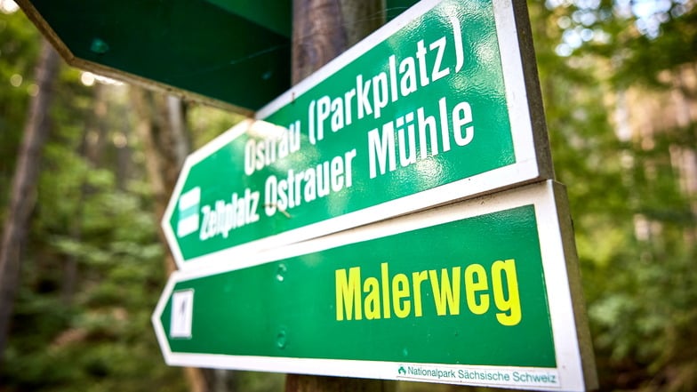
how far apart the white square marker badge at (x=181, y=314) and the surface at (x=172, y=12)
Write numbers in words.
Thirty-six centimetres
Depth to the white square marker badge, please. Write numbers in words.
Sixty-six centimetres
Camera-wise, the surface at (x=387, y=183) or the surface at (x=324, y=44), which is closer?
The surface at (x=387, y=183)
Tell which is farther away: the surface at (x=481, y=282) or the surface at (x=172, y=12).
The surface at (x=172, y=12)
How far apart, point to point, are the surface at (x=324, y=44) and the surface at (x=481, y=282)? Write numbers in words.
Thirty centimetres
